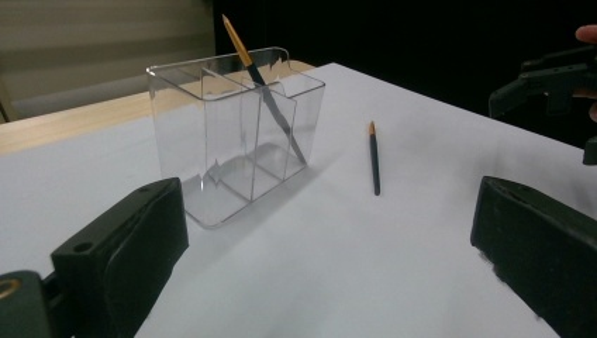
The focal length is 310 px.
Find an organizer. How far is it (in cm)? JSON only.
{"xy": [235, 124], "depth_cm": 18.9}
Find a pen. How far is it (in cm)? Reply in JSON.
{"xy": [372, 124], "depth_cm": 39.2}
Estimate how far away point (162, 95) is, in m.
0.184
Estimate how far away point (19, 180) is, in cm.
22.9
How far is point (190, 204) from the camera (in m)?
0.221
